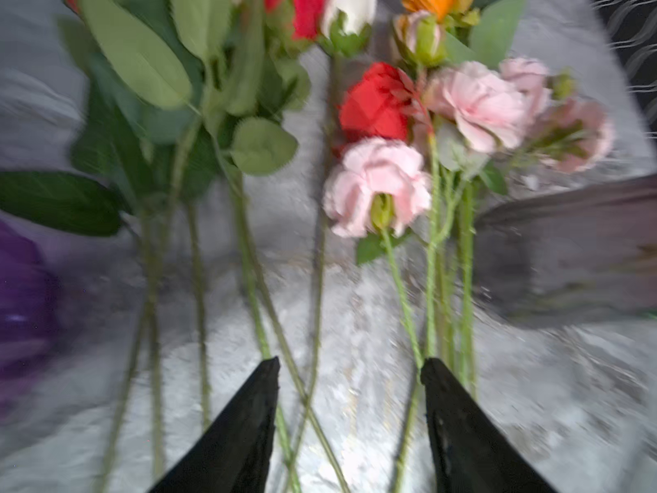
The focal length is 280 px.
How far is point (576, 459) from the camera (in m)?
0.246
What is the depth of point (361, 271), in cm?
21.6
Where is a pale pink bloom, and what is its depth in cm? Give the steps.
Pixel: (382, 165)
Edge pixels: (326, 187), (430, 187)
Size in the image = 430 - 326 = 104 px
Physical size ≈ 7.1 cm
Distance from the camera = focal length · physical size / size in the image = 280 · 7.1 / 104 = 19.1 cm
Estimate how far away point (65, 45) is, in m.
0.179
